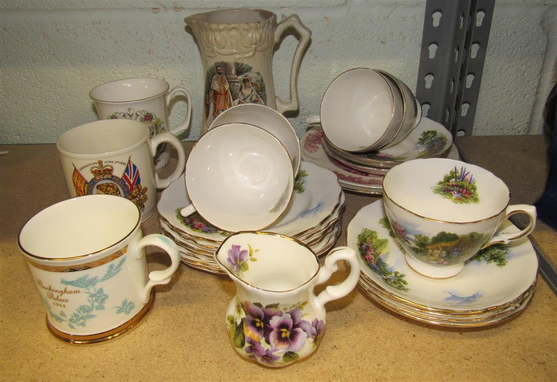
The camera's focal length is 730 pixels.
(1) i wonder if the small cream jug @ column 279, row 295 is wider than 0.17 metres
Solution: no
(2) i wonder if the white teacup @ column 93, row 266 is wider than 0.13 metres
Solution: no
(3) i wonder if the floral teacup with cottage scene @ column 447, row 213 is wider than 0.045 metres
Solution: yes
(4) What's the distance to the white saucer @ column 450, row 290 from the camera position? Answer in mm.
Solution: It's roughly 518 millimetres from the lens.
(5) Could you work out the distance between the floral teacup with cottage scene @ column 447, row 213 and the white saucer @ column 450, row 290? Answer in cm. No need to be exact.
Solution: Approximately 8 centimetres.
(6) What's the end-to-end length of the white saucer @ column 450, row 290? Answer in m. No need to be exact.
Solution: 0.13 metres.
